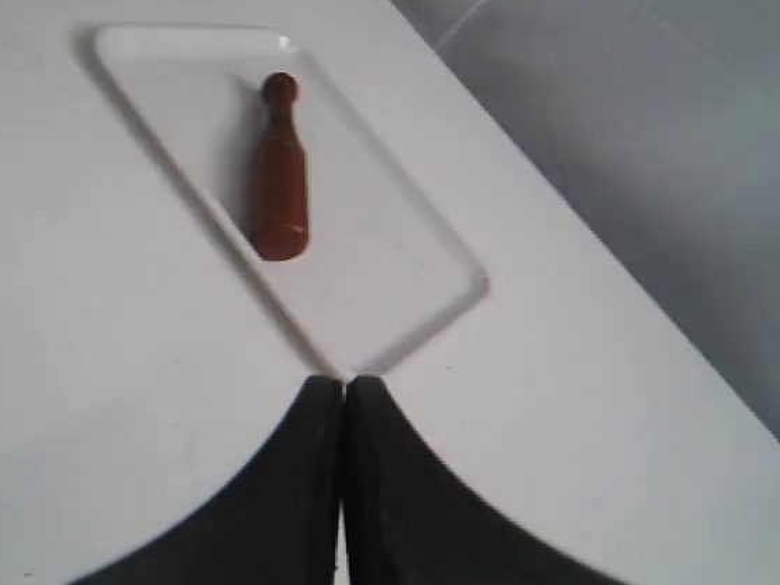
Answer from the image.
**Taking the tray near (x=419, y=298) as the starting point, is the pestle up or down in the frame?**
up

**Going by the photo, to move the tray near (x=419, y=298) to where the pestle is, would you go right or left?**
left

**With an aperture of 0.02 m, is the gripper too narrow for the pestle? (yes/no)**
yes

